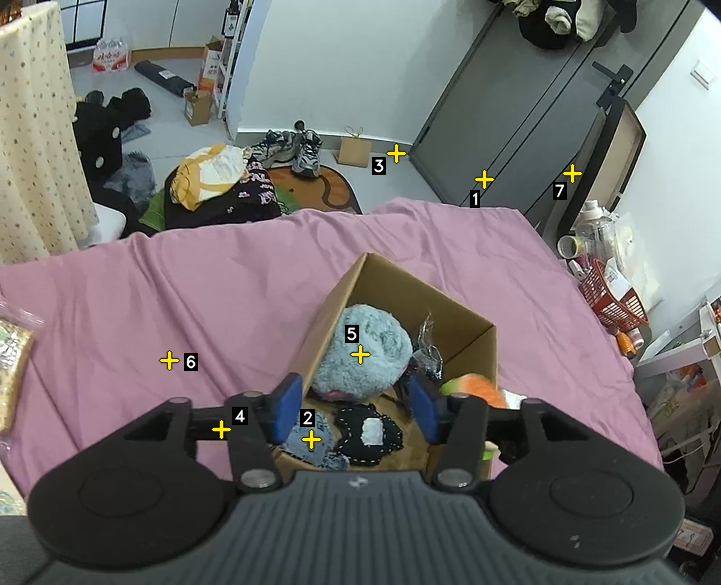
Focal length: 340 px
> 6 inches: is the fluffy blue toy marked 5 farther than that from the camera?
Yes
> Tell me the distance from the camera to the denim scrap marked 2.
9.6 inches
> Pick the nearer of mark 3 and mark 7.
Mark 7
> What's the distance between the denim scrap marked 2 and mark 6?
5.8 inches
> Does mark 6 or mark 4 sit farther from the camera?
Mark 6
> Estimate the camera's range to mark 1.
51.4 inches
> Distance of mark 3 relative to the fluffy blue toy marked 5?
61.8 inches
